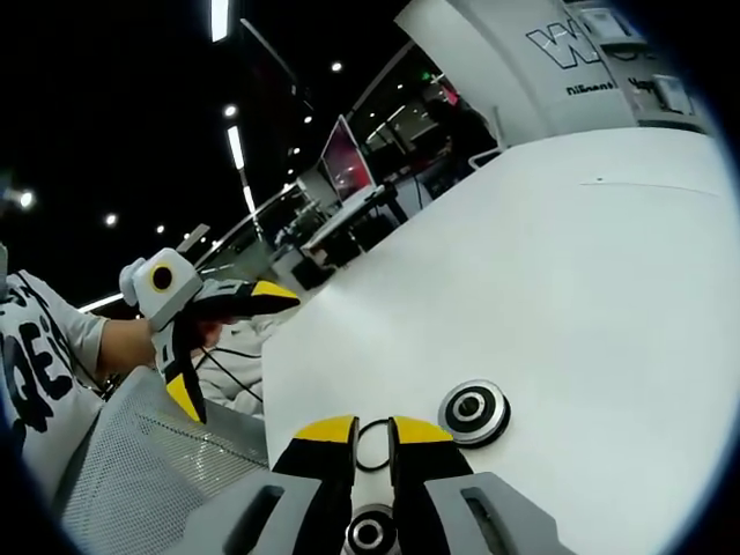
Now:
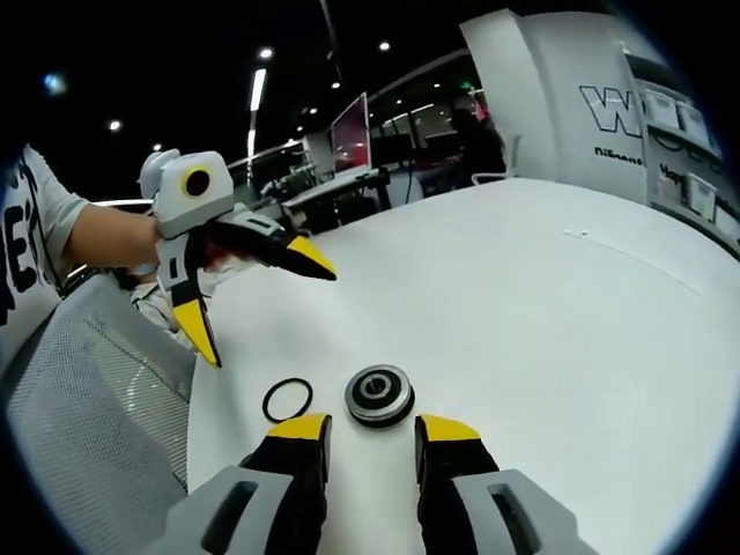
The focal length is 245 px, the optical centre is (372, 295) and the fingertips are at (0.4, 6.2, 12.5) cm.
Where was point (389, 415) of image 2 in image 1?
[488, 434]
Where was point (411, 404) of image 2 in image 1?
[507, 417]
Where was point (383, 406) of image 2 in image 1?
[480, 426]
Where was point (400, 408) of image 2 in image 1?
[498, 424]
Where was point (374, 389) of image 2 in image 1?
[467, 409]
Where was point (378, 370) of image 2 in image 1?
[467, 388]
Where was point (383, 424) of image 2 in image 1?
[481, 444]
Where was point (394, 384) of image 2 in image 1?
[488, 399]
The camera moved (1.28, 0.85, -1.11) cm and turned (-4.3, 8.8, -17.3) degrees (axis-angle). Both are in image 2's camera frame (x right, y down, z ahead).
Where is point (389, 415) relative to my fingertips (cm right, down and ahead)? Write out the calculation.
Same point in image 1: (488, 434)
Lens distortion: too large to triangulate
Depth ≈ 12.9 cm
Right of the camera ≈ 1.0 cm
Down from the camera ≈ 6.9 cm
Offset = (right, down, depth) - fingertips = (1.0, 6.9, 12.9) - (0.4, 6.2, 12.5) = (0.6, 0.7, 0.4) cm
Would the fingertips close on that exact spot? yes
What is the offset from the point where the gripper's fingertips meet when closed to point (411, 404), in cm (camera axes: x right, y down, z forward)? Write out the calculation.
Same point in image 1: (507, 417)
Lens distortion: too large to triangulate
Depth ≈ 13.8 cm
Right of the camera ≈ 2.4 cm
Down from the camera ≈ 6.7 cm
Offset = (right, down, depth) - fingertips = (2.4, 6.7, 13.8) - (0.4, 6.2, 12.5) = (2.0, 0.5, 1.3) cm
Would the fingertips close on that exact spot? maybe
